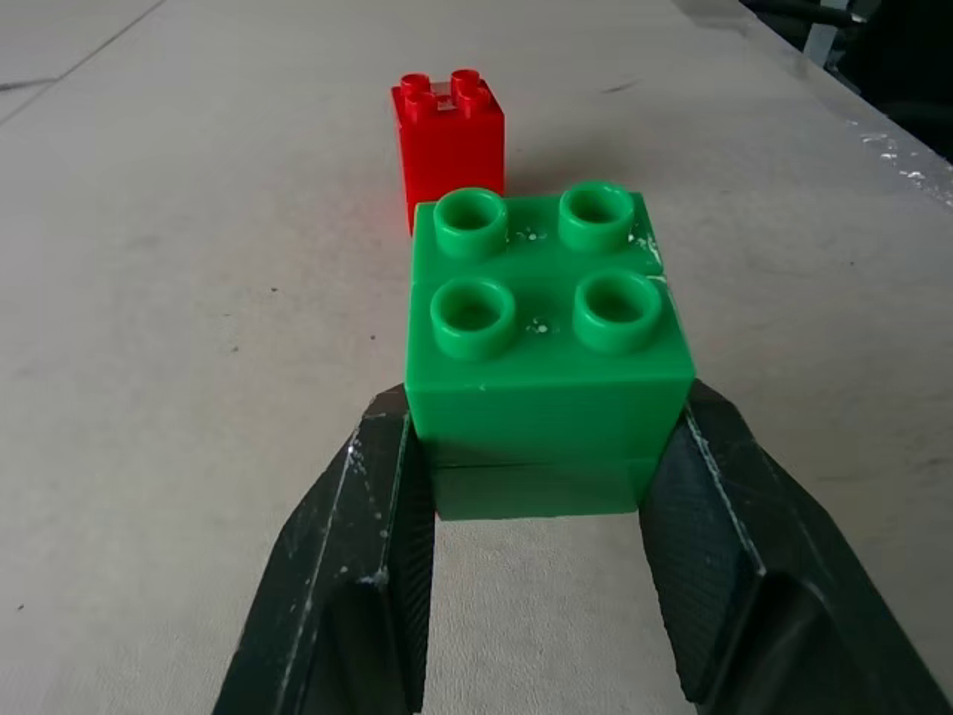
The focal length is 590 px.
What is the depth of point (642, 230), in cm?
8.4
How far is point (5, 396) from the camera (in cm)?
14.7
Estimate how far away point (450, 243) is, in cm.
8.1
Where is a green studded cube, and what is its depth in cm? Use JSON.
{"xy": [547, 350], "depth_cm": 7.2}
